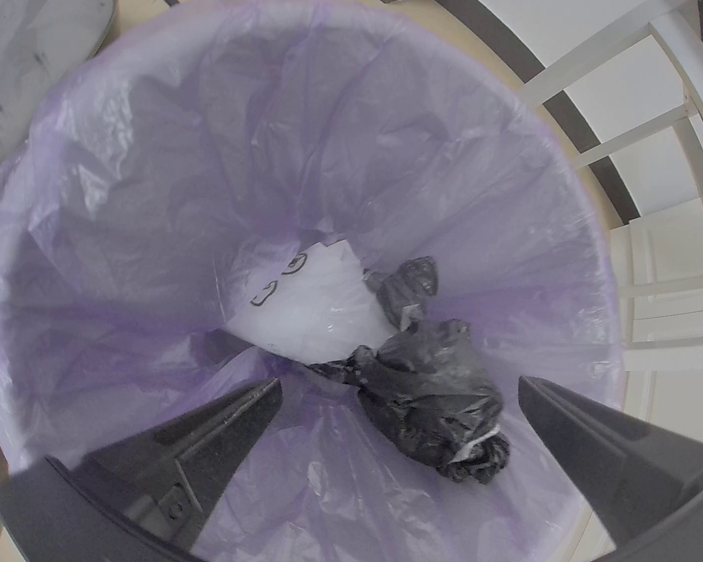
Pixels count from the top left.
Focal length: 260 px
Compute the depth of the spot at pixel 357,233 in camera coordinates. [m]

0.164 metres or so.

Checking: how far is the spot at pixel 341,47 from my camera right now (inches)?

2.8 inches or so.

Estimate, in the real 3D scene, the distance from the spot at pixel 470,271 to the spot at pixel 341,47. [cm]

14.2 centimetres

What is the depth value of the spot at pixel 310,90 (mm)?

Estimated at 84 millimetres.

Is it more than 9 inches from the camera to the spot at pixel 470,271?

no

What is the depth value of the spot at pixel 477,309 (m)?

Depth: 0.155 metres.

